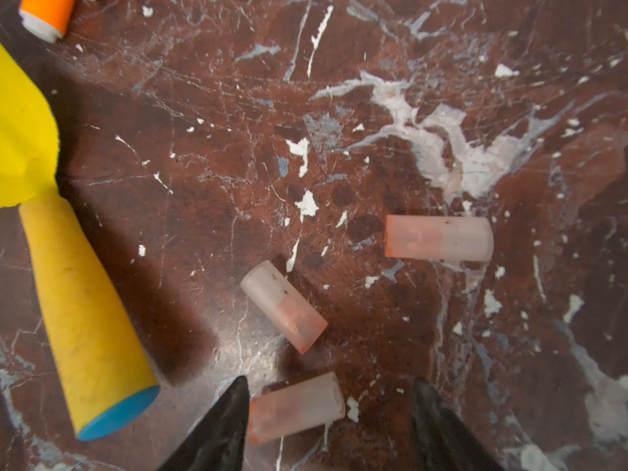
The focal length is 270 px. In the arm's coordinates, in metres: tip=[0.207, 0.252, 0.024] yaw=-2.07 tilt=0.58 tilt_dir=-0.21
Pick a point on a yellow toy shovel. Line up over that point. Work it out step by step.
Yellow toy shovel: at (65, 285)
Where the gripper would land: (330, 370)
Offset right in the picture ~ -0.101 m
Offset up in the picture ~ 0.034 m
Picture right, in the arm's axes = (cos(yaw), sin(yaw)) = (cos(-2.07), sin(-2.07)) = (-0.479, -0.878)
Picture up, in the arm's axes = (-sin(yaw), cos(yaw)) = (0.878, -0.479)
Move = offset right * picture right + offset up * picture up = -0.101 * (-0.479, -0.878) + 0.034 * (0.878, -0.479) = (0.078, 0.072) m
Goal = tip + move = (0.207, 0.252) + (0.078, 0.072) = (0.285, 0.324) m
Length of the move = sqrt(0.078**2 + 0.072**2) = 0.106 m
Already lined up (within 0.02 m)? 0.106 >= 0.02, so no
